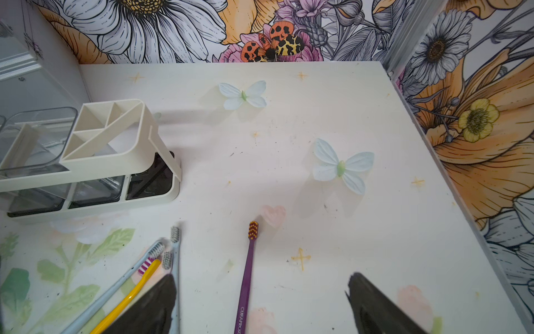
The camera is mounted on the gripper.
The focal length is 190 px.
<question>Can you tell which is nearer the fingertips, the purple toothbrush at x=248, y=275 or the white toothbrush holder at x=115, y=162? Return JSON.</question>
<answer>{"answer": "purple toothbrush"}</answer>
